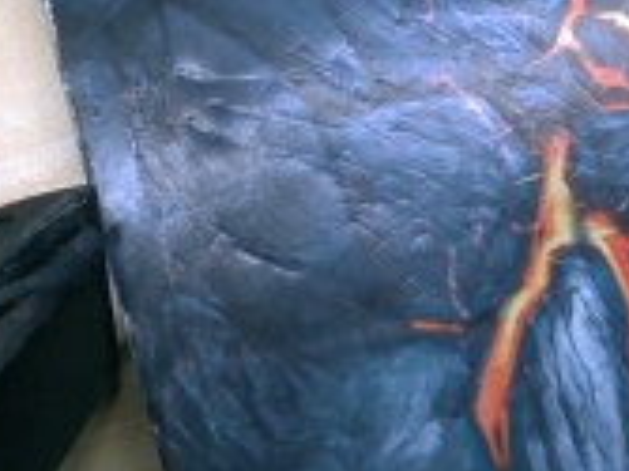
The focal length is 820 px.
Is it more than 22 centimeters from the camera to point (x=359, y=269)? (Y/N)
Answer: N
What is the distance between the camera and point (x=13, y=186)? Reply in plain English.
Answer: It's roughly 10.4 centimeters from the lens.
what depth is point (x=24, y=239) at
Reply in plain English.
Answer: Maybe 8.5 centimeters.
